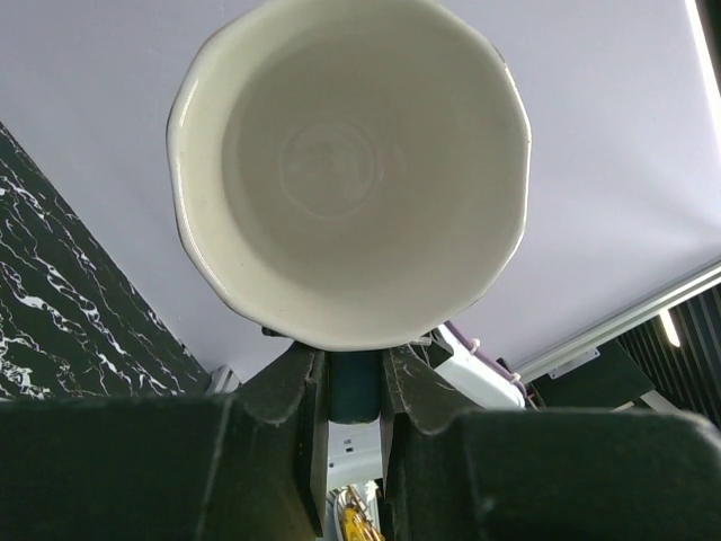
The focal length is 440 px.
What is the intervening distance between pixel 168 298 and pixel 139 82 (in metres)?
0.339

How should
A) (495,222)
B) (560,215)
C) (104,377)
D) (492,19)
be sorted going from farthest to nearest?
(560,215), (492,19), (104,377), (495,222)

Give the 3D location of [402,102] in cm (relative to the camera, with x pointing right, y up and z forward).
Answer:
(1.1, 4.5, 11.5)

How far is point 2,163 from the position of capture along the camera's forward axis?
0.543 metres

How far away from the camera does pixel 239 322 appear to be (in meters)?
0.774

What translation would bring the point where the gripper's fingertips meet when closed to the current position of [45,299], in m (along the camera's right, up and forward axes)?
(-0.357, -0.009, 0.343)

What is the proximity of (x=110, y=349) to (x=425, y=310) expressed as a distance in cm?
55.3

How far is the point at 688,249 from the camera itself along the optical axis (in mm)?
782

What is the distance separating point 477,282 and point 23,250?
57.3 cm

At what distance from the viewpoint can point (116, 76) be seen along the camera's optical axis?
63.5 cm

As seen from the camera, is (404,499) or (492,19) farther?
(492,19)

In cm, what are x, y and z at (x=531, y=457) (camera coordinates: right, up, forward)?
(1.2, -1.3, 3.2)

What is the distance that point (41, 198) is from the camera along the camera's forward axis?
573mm

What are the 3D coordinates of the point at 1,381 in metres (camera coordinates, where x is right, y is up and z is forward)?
(-0.330, -0.098, 0.397)

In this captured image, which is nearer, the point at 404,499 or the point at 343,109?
the point at 404,499

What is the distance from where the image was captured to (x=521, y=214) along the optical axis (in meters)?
0.107

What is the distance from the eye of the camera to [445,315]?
111mm

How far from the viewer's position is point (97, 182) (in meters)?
0.677

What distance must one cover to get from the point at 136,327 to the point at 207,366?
0.183 m

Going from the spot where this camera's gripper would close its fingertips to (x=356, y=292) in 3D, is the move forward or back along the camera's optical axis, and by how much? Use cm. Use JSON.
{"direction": "back", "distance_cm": 2.9}

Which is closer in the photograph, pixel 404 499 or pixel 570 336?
pixel 404 499

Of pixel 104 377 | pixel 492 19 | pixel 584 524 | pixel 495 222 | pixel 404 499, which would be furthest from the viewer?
pixel 492 19

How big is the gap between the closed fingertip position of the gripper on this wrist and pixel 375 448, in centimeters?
39.3

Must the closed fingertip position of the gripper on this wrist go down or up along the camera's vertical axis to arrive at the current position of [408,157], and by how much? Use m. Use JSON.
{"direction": "up", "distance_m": 0.053}

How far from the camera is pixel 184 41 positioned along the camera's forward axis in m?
0.627

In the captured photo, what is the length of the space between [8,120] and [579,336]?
3.219ft

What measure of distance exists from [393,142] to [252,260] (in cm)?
5.2
